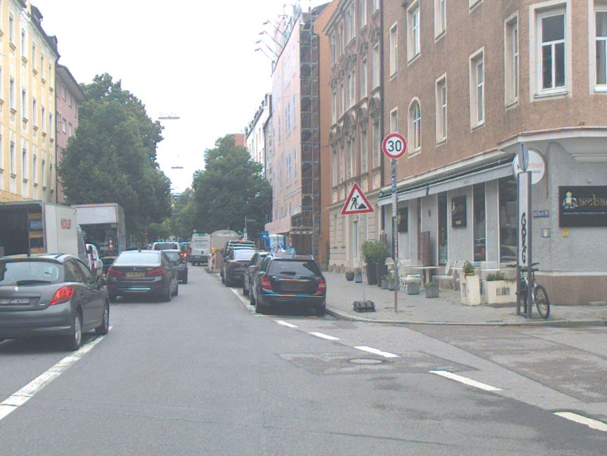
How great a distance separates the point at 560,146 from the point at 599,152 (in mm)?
867

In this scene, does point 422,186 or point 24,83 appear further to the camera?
point 24,83

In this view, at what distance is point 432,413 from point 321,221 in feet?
161

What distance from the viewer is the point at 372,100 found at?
134ft

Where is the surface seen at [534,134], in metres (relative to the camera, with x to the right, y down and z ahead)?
(5.47, -2.10, 21.37)

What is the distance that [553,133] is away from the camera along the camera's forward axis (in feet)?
69.1

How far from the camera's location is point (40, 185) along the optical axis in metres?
63.5

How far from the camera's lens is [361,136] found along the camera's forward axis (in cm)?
4412

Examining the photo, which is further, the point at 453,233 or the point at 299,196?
the point at 299,196

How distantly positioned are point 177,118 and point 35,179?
12908mm

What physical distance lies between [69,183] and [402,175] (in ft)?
118

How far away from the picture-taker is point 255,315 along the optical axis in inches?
837

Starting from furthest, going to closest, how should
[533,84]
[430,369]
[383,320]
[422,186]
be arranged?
1. [422,186]
2. [533,84]
3. [383,320]
4. [430,369]

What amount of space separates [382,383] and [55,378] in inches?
157

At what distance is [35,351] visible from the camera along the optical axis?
13.5 metres

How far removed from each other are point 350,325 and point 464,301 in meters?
4.75

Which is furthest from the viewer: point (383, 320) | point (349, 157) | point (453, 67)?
point (349, 157)

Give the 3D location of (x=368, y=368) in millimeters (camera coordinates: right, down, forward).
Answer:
(849, 1737, 11555)

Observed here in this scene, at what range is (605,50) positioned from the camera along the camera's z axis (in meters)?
21.4

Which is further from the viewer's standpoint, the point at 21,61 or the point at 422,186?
the point at 21,61

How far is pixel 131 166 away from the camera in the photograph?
6721 cm

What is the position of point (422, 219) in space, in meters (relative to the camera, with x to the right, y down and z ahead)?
(4.36, -0.31, 32.74)

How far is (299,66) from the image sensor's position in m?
57.9
